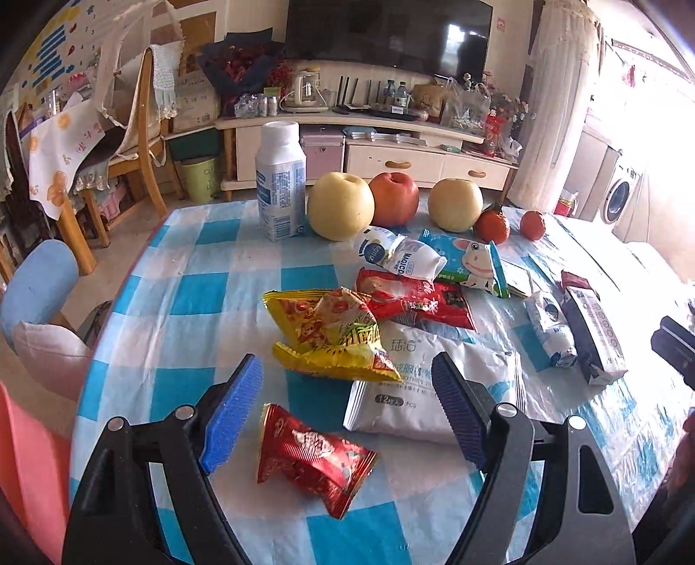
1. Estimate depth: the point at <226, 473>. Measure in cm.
About 12.7cm from the camera.
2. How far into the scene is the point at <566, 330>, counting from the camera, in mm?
Approximately 211mm.
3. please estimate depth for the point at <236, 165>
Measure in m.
I'd say 1.151m.
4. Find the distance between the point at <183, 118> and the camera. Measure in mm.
Roughly 982mm.
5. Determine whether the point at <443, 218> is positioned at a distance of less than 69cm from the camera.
Yes.
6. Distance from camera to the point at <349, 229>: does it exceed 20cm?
Yes.
